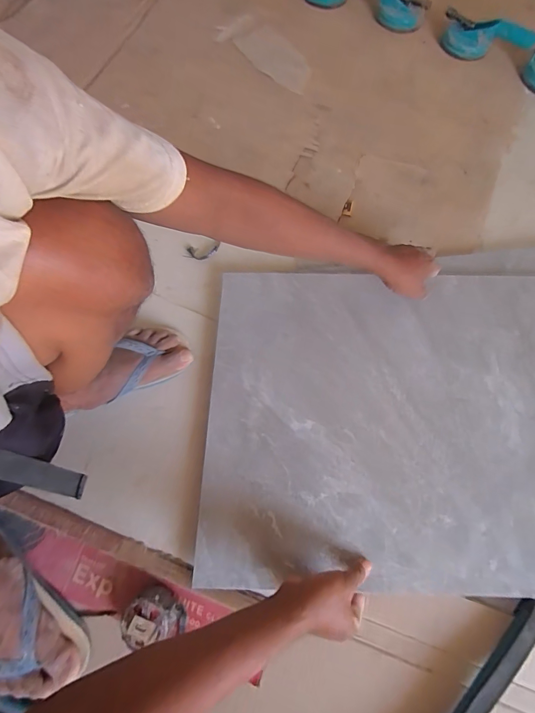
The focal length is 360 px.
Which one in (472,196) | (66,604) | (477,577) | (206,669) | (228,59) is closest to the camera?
(206,669)

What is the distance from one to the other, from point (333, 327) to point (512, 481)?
0.346m

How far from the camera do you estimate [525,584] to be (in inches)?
19.42

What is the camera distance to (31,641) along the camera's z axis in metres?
0.541

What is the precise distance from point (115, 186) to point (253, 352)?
387 mm

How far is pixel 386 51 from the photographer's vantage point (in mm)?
764

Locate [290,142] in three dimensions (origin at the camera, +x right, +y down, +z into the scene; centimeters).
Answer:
(5.4, -46.7, 71.5)

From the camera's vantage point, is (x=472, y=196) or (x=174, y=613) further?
(x=472, y=196)

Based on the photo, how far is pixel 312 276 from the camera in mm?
619

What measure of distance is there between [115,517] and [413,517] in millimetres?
435

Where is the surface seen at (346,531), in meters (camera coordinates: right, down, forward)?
(0.116, 0.235, 0.533)

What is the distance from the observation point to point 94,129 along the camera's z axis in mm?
218

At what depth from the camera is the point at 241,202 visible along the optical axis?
35.9 centimetres

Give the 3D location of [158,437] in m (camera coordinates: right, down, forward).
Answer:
(-0.165, 0.117, 0.614)

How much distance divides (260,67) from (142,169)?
2.517ft

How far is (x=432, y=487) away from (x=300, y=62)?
92.3 cm

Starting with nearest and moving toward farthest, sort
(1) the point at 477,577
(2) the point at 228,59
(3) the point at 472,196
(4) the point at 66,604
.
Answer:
(1) the point at 477,577, (4) the point at 66,604, (3) the point at 472,196, (2) the point at 228,59

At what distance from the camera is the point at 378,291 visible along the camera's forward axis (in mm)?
594

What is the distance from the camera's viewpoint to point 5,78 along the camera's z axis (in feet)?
0.572

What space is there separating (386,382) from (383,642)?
344 mm

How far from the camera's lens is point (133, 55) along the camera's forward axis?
0.876m

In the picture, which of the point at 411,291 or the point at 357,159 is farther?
the point at 357,159

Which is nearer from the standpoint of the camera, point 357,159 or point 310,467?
point 310,467
